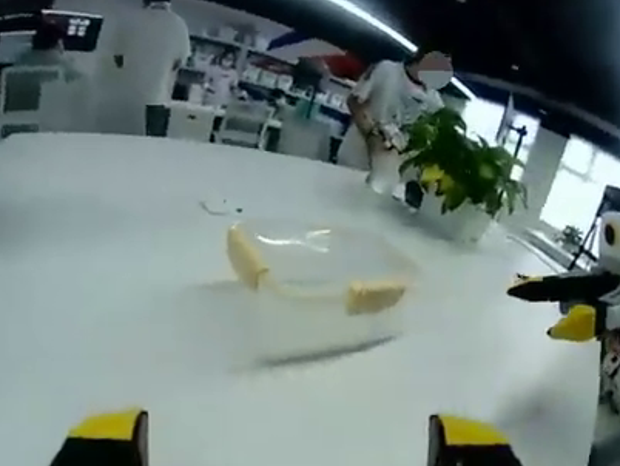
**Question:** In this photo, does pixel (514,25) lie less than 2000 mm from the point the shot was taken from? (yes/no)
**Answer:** no

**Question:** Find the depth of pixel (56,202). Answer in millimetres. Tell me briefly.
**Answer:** The depth is 351 mm.

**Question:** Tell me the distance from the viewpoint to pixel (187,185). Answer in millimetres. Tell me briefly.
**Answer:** Roughly 558 mm.

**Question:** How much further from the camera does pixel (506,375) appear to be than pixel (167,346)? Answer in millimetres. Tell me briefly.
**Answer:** 94 mm farther.

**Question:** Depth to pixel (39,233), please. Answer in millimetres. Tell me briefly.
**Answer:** It's 274 mm away.

